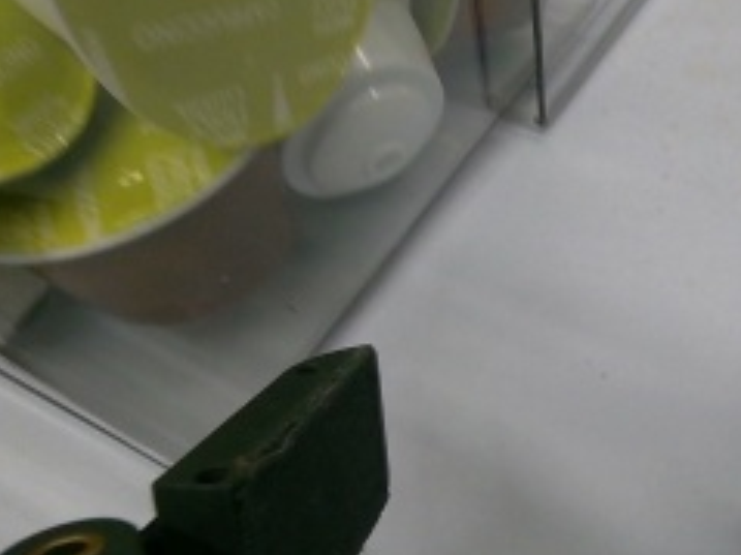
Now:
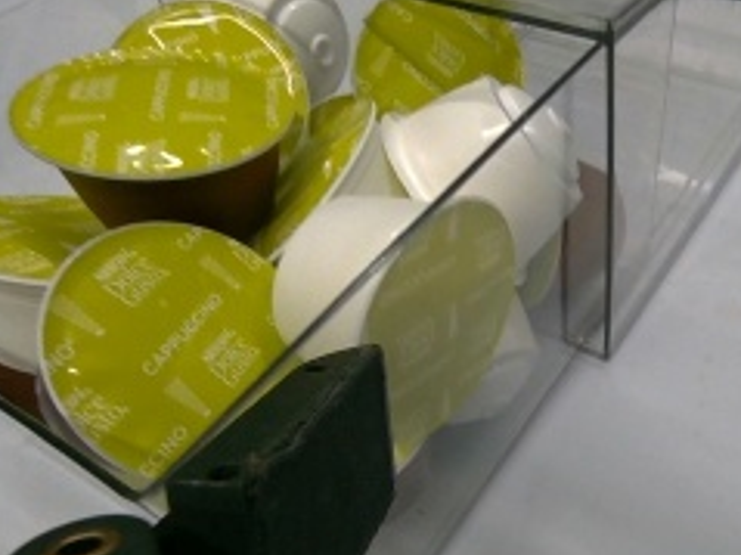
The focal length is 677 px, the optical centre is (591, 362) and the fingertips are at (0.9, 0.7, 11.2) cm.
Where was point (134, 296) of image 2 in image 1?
out of view
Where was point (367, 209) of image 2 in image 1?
out of view
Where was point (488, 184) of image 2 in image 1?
out of view
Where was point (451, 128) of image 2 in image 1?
out of view
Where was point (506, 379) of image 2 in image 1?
[393, 116]
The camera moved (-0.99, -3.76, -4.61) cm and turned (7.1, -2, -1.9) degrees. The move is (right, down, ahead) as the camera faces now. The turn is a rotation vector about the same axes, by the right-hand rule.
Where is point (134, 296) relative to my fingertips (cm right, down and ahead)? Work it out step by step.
In image 1: out of view, so can't triangulate
Estimated depth: about 12.1 cm
Right of the camera = (x - centre x) * depth / focal length = (134 - 591) * 12.1 / 677 = -8.2 cm
Down from the camera = (y - centre y) * depth / focal length = (296 - 362) * 12.1 / 677 = -1.2 cm
Offset = (right, down, depth) - fingertips = (-8.2, -1.2, 12.1) - (0.9, 0.7, 11.2) = (-9.1, -1.9, 0.9) cm
Between the fingers? no
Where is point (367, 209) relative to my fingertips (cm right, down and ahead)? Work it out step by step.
In image 1: out of view, so can't triangulate
Estimated depth: about 13.3 cm
Right of the camera = (x - centre x) * depth / focal length = (367 - 591) * 13.3 / 677 = -4.4 cm
Down from the camera = (y - centre y) * depth / focal length = (209 - 362) * 13.3 / 677 = -3.0 cm
Offset = (right, down, depth) - fingertips = (-4.4, -3.0, 13.3) - (0.9, 0.7, 11.2) = (-5.3, -3.7, 2.1) cm
Between the fingers? no
